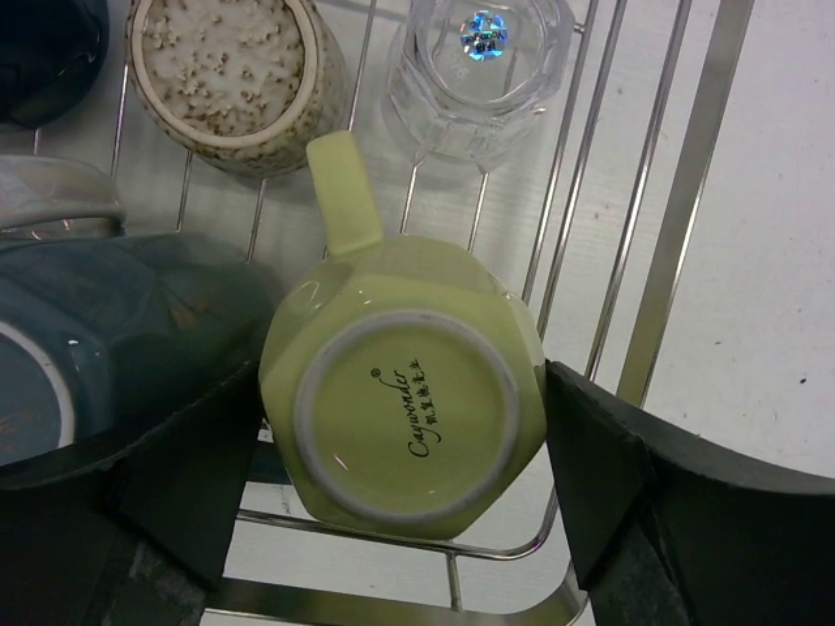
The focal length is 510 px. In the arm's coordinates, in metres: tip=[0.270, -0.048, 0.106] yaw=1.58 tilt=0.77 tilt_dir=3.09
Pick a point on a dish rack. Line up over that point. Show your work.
Dish rack: pixel (265, 600)
Spot straight below the gripper: (397, 401)
Error right in the image: about -0.038 m
Error up in the image: about -0.056 m
Image right, in the arm's axes = (cos(yaw), sin(yaw)) = (cos(1.58), sin(1.58)) = (-0.009, 1.000)
Image up, in the arm's axes = (-sin(yaw), cos(yaw)) = (-1.000, -0.009)
Move = error right * image right + error up * image up = -0.038 * (-0.009, 1.000) + (-0.056) * (-1.000, -0.009) = (0.056, -0.037) m
New position = tip + move = (0.270, -0.048) + (0.056, -0.037) = (0.326, -0.085) m
Length of the move = sqrt(0.056^2 + (-0.037)^2) = 0.067 m
Lined up before moving (within 0.02 m)? 0.067 >= 0.02, so no
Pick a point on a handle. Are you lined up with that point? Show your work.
Handle: pixel (334, 159)
Spot straight below the gripper: (397, 401)
Error right in the image: about -0.017 m
Error up in the image: about 0.067 m
Image right, in the arm's axes = (cos(yaw), sin(yaw)) = (cos(1.58), sin(1.58)) = (-0.009, 1.000)
Image up, in the arm's axes = (-sin(yaw), cos(yaw)) = (-1.000, -0.009)
Move = error right * image right + error up * image up = -0.017 * (-0.009, 1.000) + 0.067 * (-1.000, -0.009) = (-0.067, -0.018) m
New position = tip + move = (0.270, -0.048) + (-0.067, -0.018) = (0.203, -0.066) m
Length of the move = sqrt((-0.067)^2 + (-0.018)^2) = 0.069 m
Lined up (within 0.02 m)? 0.069 >= 0.02, so no
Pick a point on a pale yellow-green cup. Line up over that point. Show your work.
Pale yellow-green cup: pixel (405, 361)
Spot straight below the gripper: (397, 401)
Error right in the image: about 0.001 m
Error up in the image: about 0.018 m
Image right, in the arm's axes = (cos(yaw), sin(yaw)) = (cos(1.58), sin(1.58)) = (-0.009, 1.000)
Image up, in the arm's axes = (-sin(yaw), cos(yaw)) = (-1.000, -0.009)
Move = error right * image right + error up * image up = 0.001 * (-0.009, 1.000) + 0.018 * (-1.000, -0.009) = (-0.018, 0.001) m
New position = tip + move = (0.270, -0.048) + (-0.018, 0.001) = (0.252, -0.047) m
Length of the move = sqrt((-0.018)^2 + 0.001^2) = 0.018 m
Lined up before moving (within 0.02 m)? 0.018 < 0.02, so yes
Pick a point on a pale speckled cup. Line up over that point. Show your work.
Pale speckled cup: pixel (239, 78)
Spot straight below the gripper: (397, 401)
Error right in the image: about -0.051 m
Error up in the image: about 0.099 m
Image right, in the arm's axes = (cos(yaw), sin(yaw)) = (cos(1.58), sin(1.58)) = (-0.009, 1.000)
Image up, in the arm's axes = (-sin(yaw), cos(yaw)) = (-1.000, -0.009)
Move = error right * image right + error up * image up = -0.051 * (-0.009, 1.000) + 0.099 * (-1.000, -0.009) = (-0.099, -0.052) m
New position = tip + move = (0.270, -0.048) + (-0.099, -0.052) = (0.171, -0.100) m
Length of the move = sqrt((-0.099)^2 + (-0.052)^2) = 0.112 m
Lined up before moving (within 0.02 m)? 0.112 >= 0.02, so no
